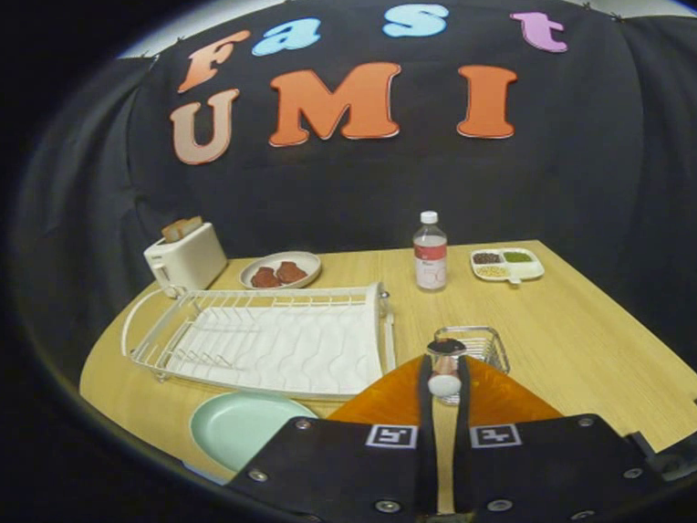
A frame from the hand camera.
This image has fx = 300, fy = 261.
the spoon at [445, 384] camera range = 11.0cm
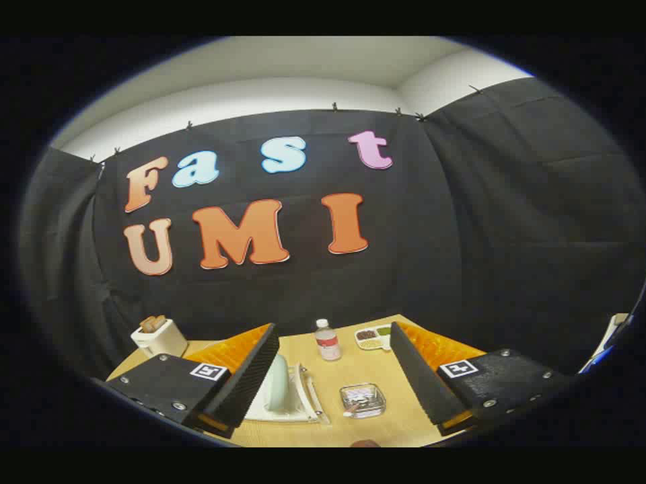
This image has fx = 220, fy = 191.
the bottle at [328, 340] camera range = 52.1cm
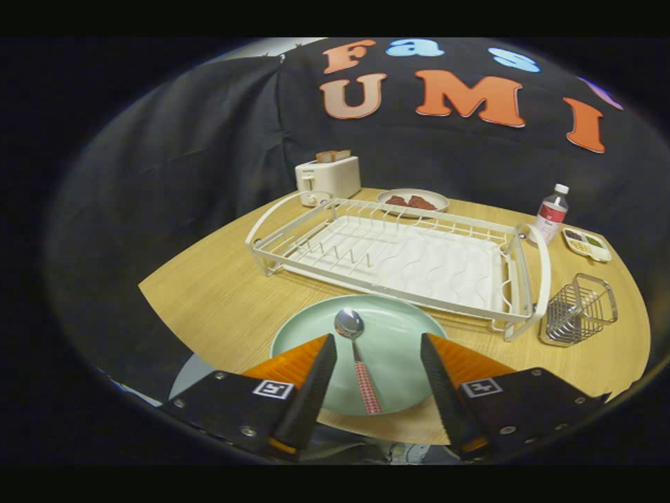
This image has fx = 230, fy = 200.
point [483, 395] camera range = 5.3cm
